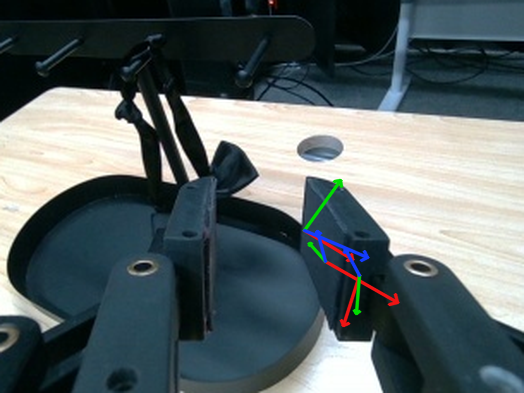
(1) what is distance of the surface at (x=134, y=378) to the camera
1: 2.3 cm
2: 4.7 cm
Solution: 2
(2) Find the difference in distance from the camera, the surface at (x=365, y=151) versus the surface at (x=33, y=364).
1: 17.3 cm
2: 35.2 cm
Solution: 2
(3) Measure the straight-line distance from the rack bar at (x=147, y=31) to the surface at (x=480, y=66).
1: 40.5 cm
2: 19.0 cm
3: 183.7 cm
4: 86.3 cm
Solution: 3
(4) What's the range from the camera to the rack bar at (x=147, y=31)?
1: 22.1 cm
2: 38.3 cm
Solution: 1
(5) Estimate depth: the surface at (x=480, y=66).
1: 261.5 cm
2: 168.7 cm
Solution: 2
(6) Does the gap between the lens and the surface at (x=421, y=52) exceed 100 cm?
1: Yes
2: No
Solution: 1
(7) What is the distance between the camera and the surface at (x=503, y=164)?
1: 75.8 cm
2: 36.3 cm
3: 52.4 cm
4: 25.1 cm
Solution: 2
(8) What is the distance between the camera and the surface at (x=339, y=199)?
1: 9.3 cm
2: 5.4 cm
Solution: 1
